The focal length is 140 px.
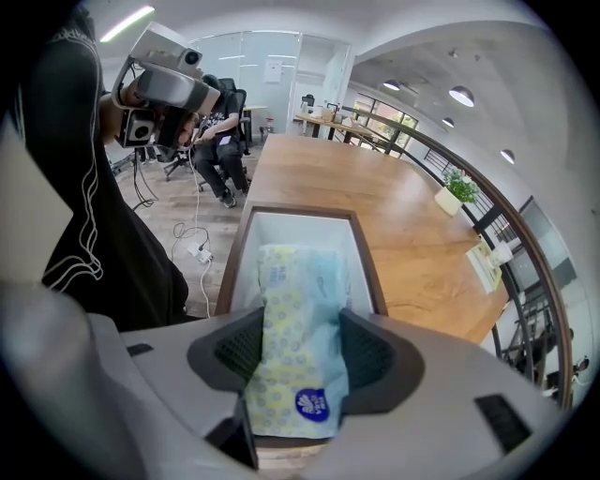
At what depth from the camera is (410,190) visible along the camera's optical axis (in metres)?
0.480

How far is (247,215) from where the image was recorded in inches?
5.78

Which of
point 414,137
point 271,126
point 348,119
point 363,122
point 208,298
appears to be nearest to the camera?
point 208,298

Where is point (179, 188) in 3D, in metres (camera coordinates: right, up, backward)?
(-1.481, 0.619, -1.364)

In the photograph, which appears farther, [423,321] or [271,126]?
[271,126]

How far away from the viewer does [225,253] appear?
0.993 m

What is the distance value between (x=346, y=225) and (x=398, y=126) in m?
1.955

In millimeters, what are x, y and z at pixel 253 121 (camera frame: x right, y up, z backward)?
(-998, 2499, -2401)

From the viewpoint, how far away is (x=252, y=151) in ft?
7.398

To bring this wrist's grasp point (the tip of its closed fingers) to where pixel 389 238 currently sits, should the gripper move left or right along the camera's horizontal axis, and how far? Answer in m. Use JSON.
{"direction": "right", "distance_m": 0.209}

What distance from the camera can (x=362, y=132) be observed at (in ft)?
4.293

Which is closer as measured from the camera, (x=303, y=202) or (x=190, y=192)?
(x=303, y=202)

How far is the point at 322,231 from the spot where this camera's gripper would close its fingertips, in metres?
0.097

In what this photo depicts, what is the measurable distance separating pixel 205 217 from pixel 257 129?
260.0 cm

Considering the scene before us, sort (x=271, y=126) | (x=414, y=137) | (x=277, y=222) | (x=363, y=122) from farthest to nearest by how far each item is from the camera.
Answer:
(x=363, y=122)
(x=271, y=126)
(x=414, y=137)
(x=277, y=222)

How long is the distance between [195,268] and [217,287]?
0.240 m

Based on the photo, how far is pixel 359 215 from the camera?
12.86 inches

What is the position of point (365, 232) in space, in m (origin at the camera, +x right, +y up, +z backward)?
(0.141, 0.016, -0.294)

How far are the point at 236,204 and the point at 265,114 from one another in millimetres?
2543

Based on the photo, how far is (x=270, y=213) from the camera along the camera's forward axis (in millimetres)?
156

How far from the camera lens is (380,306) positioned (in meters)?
0.112

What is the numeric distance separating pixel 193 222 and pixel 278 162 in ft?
3.689

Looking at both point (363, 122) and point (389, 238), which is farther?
point (363, 122)

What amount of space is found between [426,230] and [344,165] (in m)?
0.370

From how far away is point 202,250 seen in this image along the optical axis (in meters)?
0.953

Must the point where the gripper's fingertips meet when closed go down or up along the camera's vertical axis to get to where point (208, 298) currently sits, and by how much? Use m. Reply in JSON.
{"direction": "down", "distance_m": 0.331}

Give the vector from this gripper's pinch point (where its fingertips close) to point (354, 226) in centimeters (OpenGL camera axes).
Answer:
(7.0, 6.8, -5.3)
